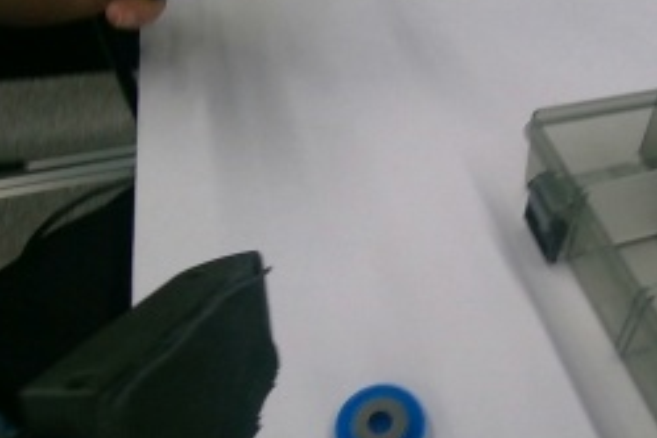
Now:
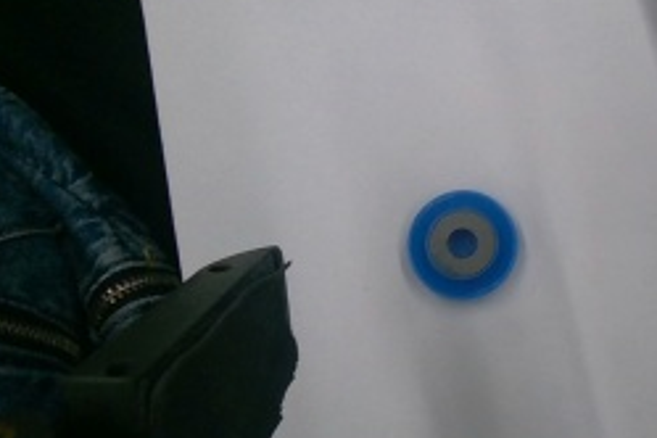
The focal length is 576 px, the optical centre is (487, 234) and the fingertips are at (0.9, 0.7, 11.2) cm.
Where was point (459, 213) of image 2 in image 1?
[376, 399]
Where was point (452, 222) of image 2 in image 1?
[372, 407]
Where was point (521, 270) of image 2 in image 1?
out of view
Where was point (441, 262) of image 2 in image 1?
out of view
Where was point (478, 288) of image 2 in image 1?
out of view
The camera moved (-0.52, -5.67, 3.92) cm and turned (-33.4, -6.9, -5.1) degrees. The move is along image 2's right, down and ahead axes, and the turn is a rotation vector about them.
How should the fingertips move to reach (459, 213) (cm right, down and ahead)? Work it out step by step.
Same point in image 1: (376, 399)
Lens distortion: small
Corrected for the turn = (376, 399) rotated by (33.4, 6.9, 5.1) degrees = (449, 46)
Disparity in y = 46 - 213 = -167 px
Pixels from centre = 46 - 234 = -188 px
Depth = (focal length * move down - pixels from centre * move ahead) / disparity = (576 * (-5.67) - (-188) * 3.92) / (-167) = (-3265.92 - (-736.96)) / (-167) = -2528.96 / (-167) = 15.1 cm
Right of the camera = (x - centre x) * depth / focal length = (459 - 487) * 15.1 / 576 = -0.7 cm
Down from the camera = (y - centre y) * depth / focal length = (213 - 234) * 15.1 / 576 = -0.6 cm
Offset = (right, down, depth) - fingertips = (-0.7, -0.6, 15.1) - (0.9, 0.7, 11.2) = (-1.6, -1.3, 3.9) cm
Is that point where the fingertips would close? no
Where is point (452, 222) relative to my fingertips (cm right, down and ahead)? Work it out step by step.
Same point in image 1: (372, 407)
Lens distortion: small
Corrected for the turn = (372, 407) rotated by (33.4, 6.9, 5.1) degrees = (445, 54)
Disparity in y = 54 - 222 = -168 px
Pixels from centre = 54 - 234 = -180 px
Depth = (focal length * move down - pixels from centre * move ahead) / disparity = (576 * (-5.67) - (-180) * 3.92) / (-168) = (-3265.92 - (-705.6)) / (-168) = -2560.32 / (-168) = 15.2 cm
Right of the camera = (x - centre x) * depth / focal length = (452 - 487) * 15.2 / 576 = -0.9 cm
Down from the camera = (y - centre y) * depth / focal length = (222 - 234) * 15.2 / 576 = -0.3 cm
Offset = (right, down, depth) - fingertips = (-0.9, -0.3, 15.2) - (0.9, 0.7, 11.2) = (-1.8, -1.0, 4.0) cm
Is that point where the fingertips would close? no
